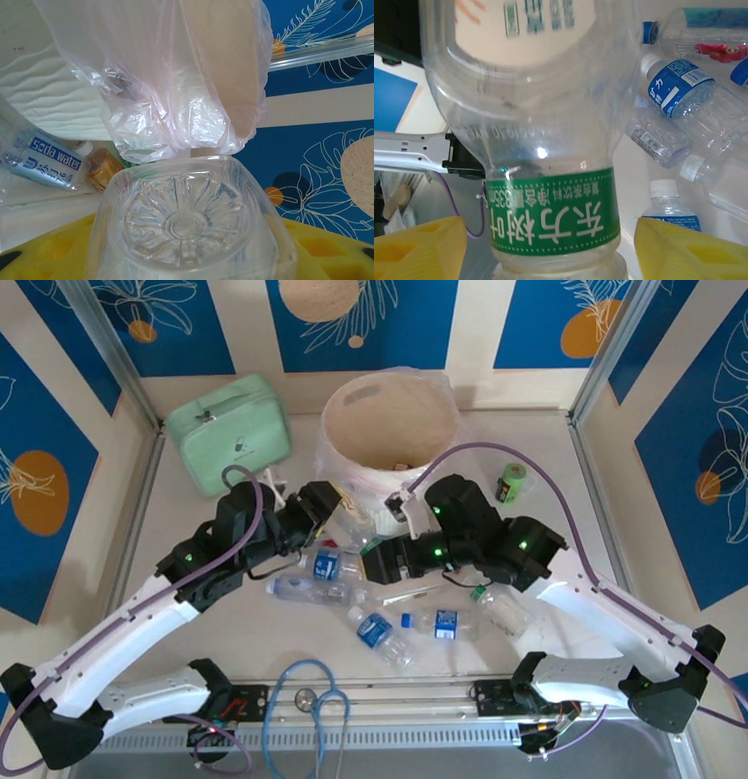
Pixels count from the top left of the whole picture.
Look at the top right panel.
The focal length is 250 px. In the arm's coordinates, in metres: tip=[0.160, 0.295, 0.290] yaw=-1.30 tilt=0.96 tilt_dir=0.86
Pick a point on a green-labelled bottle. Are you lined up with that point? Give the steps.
Green-labelled bottle: pixel (548, 228)
Going straight down, the gripper lands at: (550, 228)
Gap right in the picture: about 0.012 m
Gap up in the picture: about 0.001 m
Picture right, in the arm's axes = (cos(yaw), sin(yaw)) = (cos(-1.30), sin(-1.30)) = (0.267, -0.964)
Picture up, in the arm's axes = (-sin(yaw), cos(yaw)) = (0.964, 0.267)
Move = gap right * picture right + gap up * picture up = 0.012 * (0.267, -0.964) + 0.001 * (0.964, 0.267) = (0.004, -0.011) m
Target = tip + move = (0.160, 0.295) + (0.004, -0.011) = (0.164, 0.284) m
Length of the move = sqrt(0.004^2 + (-0.011)^2) = 0.012 m
Lined up (within 0.02 m)? 0.012 < 0.02, so yes
